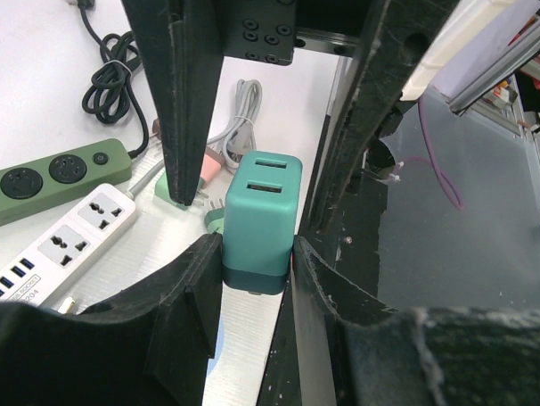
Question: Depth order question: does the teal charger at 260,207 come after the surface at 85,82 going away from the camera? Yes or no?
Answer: No

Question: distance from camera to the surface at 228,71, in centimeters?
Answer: 57

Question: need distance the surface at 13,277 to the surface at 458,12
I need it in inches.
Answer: 21

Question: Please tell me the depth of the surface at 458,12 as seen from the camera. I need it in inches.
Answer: 15

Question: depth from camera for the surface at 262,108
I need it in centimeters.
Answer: 56

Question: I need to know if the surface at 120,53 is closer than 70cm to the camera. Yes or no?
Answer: Yes

